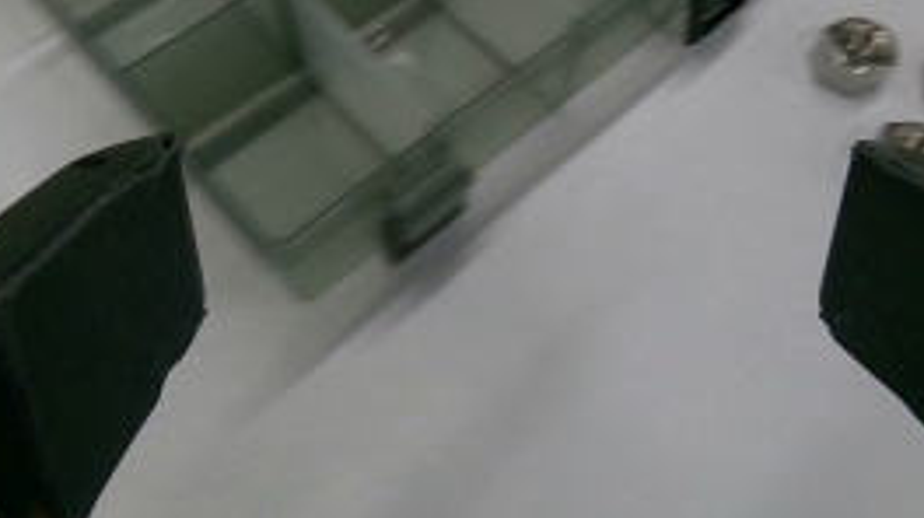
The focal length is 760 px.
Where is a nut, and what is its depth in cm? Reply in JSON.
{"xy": [859, 54], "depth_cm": 22.8}
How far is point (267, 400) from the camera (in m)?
0.191
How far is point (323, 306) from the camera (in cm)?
20.2
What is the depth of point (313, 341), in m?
0.198
